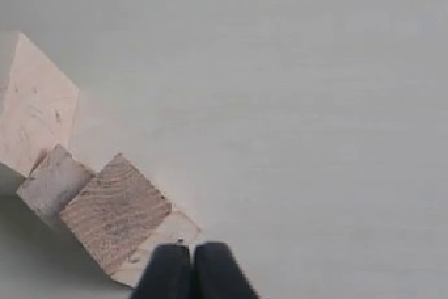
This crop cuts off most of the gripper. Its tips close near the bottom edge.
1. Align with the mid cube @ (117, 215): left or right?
left
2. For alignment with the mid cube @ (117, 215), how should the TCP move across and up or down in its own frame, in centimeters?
3.5 cm to the left, then 9.7 cm down
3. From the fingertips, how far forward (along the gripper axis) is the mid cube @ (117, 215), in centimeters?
roughly 20.1 cm
